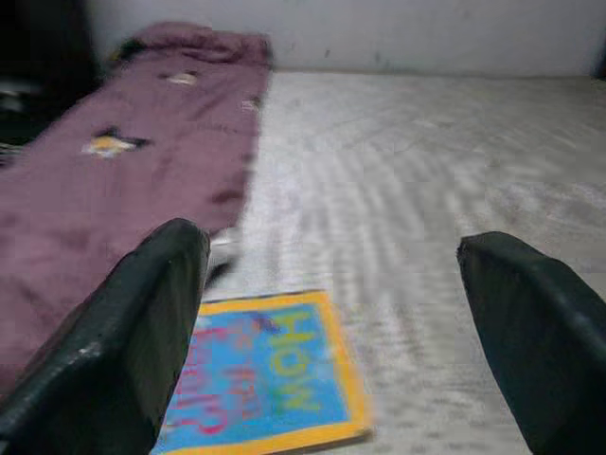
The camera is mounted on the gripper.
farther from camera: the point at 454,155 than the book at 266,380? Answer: Yes
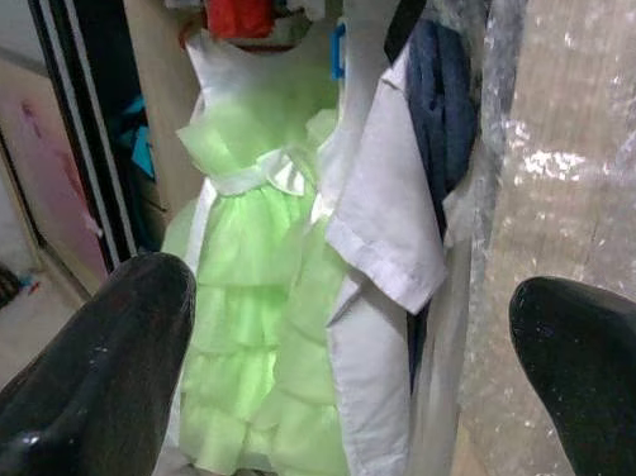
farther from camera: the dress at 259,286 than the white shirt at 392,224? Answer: Yes
